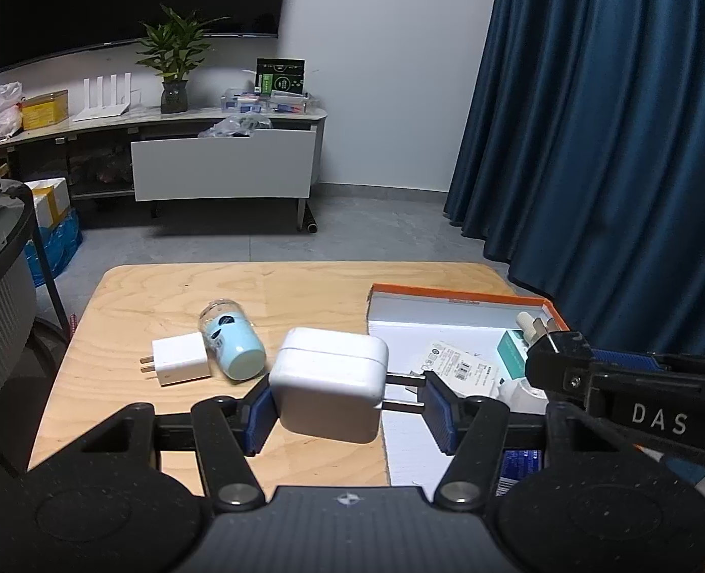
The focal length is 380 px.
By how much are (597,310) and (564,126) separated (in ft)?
2.02

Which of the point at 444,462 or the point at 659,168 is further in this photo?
the point at 659,168

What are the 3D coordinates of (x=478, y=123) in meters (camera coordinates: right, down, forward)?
(0.534, -0.695, 1.439)

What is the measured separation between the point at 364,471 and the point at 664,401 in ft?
0.77

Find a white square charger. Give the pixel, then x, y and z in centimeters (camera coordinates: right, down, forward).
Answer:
(328, 382), at (-0.8, 3.1, 11.8)

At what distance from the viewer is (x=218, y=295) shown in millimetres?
420

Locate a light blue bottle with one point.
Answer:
[232,347]

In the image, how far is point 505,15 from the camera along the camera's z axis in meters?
1.17

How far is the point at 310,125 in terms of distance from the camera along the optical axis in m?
1.20

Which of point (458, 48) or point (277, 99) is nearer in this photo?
point (277, 99)

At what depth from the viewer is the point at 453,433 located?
0.327 feet

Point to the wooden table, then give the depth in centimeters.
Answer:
(151, 294), 40.3 centimeters

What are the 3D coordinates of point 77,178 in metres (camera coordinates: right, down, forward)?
(-1.010, -0.407, 1.076)

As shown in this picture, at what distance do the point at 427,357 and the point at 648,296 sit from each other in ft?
2.92

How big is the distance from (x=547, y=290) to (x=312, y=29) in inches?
54.37

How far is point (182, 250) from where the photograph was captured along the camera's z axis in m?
1.20

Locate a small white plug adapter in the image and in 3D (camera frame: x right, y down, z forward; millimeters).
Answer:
[179,358], at (-149, 61, 296)

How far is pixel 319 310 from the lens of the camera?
42.2 centimetres

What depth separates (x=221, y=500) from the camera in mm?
54

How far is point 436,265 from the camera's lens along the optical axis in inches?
21.74

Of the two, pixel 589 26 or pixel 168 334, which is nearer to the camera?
pixel 168 334
